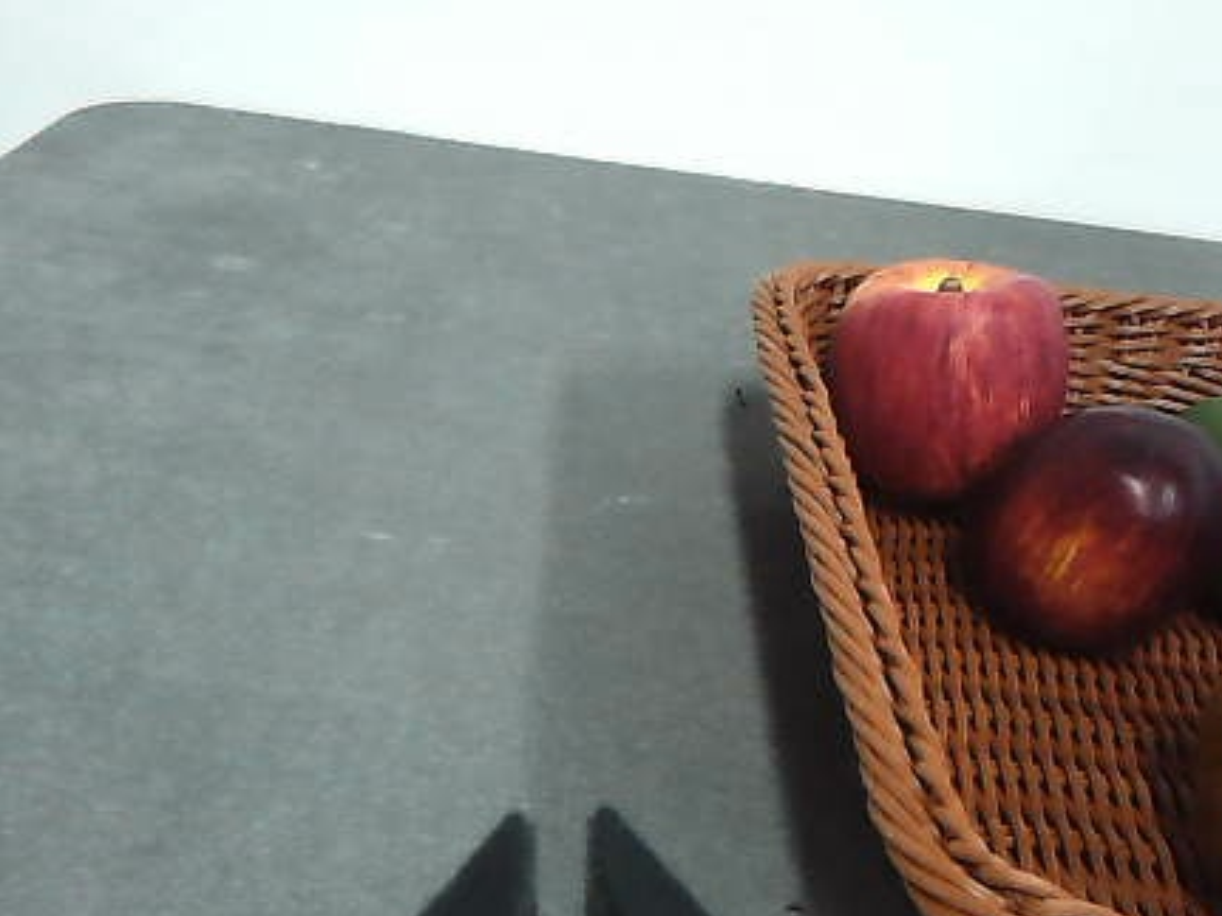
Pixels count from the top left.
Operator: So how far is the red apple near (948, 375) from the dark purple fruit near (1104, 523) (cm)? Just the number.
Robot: 6.6
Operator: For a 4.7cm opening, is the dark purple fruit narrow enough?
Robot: Nope.
